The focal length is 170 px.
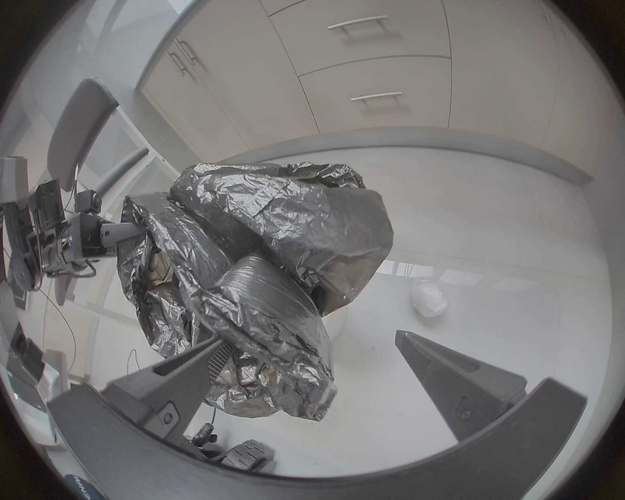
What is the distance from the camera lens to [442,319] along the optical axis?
27.6 centimetres

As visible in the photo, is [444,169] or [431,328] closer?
[431,328]

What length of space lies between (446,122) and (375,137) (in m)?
0.265

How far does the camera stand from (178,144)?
709 millimetres

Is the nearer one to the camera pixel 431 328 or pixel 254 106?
pixel 431 328

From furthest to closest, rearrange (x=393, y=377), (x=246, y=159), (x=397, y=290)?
(x=246, y=159)
(x=397, y=290)
(x=393, y=377)

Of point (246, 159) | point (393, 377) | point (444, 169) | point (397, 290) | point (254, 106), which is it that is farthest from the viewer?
point (246, 159)

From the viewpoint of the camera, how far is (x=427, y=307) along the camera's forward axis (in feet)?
0.858

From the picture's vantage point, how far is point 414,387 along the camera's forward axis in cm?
23.4

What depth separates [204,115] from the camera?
56.5cm

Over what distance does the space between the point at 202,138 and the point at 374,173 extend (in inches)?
34.96

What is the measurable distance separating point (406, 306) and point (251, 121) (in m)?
0.840

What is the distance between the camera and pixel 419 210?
407 mm

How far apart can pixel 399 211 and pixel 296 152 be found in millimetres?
589

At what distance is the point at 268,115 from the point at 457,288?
2.688 feet

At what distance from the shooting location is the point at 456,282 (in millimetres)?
295

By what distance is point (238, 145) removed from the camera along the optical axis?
2.357 feet

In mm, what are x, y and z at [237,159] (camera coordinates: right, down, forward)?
(-440, -528, 865)

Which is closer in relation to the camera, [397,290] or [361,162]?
[397,290]

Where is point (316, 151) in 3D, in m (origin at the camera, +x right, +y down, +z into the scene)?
(0.016, -0.454, 0.716)

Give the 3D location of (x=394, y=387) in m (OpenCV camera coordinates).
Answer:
(0.155, 0.264, 0.247)

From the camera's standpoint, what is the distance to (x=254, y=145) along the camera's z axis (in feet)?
2.294

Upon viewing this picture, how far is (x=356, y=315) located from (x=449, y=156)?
0.628m
